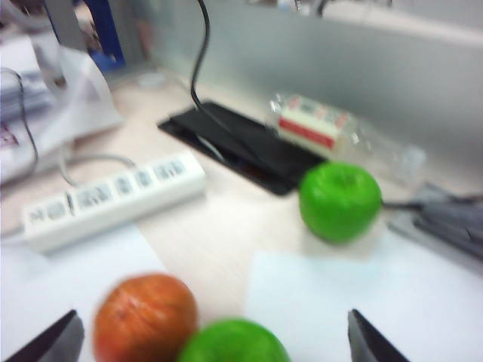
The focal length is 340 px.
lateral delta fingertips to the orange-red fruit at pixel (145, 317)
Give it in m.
left by 0.061 m
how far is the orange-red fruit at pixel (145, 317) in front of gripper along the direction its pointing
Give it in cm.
about 8.7 cm
